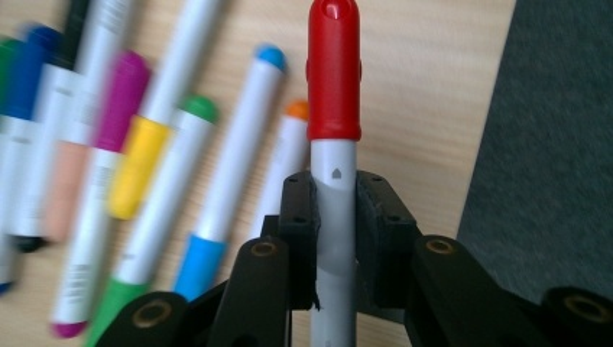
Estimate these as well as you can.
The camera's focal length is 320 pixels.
The distance from the point at 450,84 to the red marker at 333,145 is 3 in.
The red marker at 333,145 is at a depth of 4 in.
The actual distance between the point at 138,123 and the point at 525,100 is close to 34 in.
In camera coordinates, the point at 138,123 has a depth of 6 in.
